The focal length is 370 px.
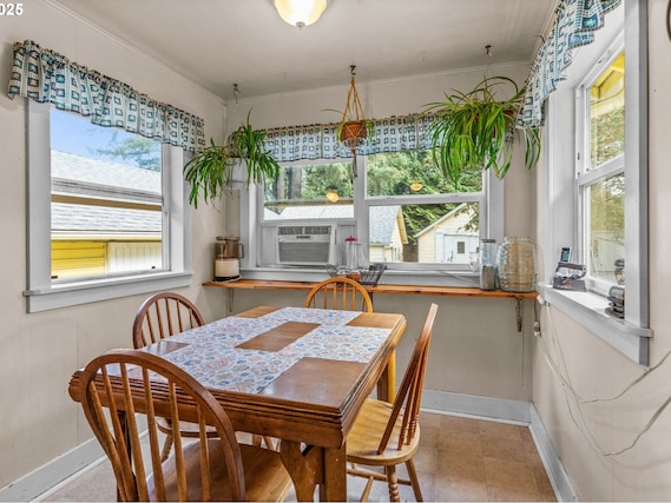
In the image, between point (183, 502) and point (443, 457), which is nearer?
point (183, 502)

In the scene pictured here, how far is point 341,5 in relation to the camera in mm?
1862

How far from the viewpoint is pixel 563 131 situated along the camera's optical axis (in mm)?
1918

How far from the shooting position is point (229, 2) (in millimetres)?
1855

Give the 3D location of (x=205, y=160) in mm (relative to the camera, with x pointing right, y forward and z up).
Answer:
(-924, 2688, 649)

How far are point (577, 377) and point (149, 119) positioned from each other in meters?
2.71

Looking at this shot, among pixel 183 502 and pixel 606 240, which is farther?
pixel 606 240

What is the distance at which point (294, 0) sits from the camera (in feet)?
5.41

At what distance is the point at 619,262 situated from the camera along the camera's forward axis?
1.42 meters

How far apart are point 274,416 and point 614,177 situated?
1589mm

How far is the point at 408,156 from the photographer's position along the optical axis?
273cm

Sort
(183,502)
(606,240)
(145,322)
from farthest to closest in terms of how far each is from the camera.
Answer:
(145,322), (606,240), (183,502)

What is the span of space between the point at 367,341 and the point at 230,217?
204 cm

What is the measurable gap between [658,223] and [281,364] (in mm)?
1170

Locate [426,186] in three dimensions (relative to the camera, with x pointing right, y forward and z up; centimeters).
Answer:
(66, 270, 47)

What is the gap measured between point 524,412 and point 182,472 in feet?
7.33

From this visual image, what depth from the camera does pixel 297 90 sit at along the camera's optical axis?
2.90 m

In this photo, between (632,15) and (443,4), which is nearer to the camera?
(632,15)

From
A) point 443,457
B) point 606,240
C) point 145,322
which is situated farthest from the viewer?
point 145,322

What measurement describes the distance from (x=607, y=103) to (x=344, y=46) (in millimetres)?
1440

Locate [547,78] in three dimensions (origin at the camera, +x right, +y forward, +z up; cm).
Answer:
(95, 164, 78)

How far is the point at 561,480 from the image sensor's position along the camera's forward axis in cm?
169

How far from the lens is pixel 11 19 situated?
1727mm
